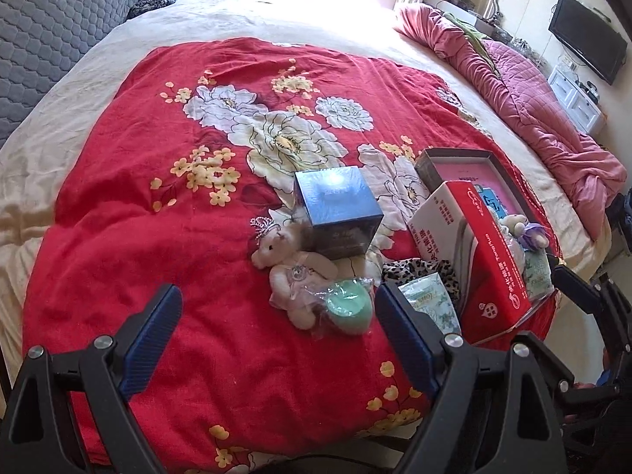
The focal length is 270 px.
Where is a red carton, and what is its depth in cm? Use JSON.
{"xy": [488, 256], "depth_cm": 20.7}
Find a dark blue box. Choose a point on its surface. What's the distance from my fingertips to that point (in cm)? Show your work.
Where the fingertips would meet: at (280, 281), depth ≈ 13.1 cm
Dark blue box: at (338, 208), depth ≈ 25.2 cm
Forward = object depth − fingertip depth = 25.2 − 13.1 = 12.1 cm
Right of the fingertips ≈ 5.5 cm
Down from the fingertips ≈ -3.8 cm
Distance = √(forward² + right² + down²) = √(12.1² + 5.5² + (-3.8)²) = 13.8 cm
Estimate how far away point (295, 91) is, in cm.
47.9
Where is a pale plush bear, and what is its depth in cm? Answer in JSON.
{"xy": [293, 260], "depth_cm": 25.7}
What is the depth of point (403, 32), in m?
0.933
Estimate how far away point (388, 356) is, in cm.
22.6
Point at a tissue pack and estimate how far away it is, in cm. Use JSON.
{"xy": [432, 302], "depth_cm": 22.3}
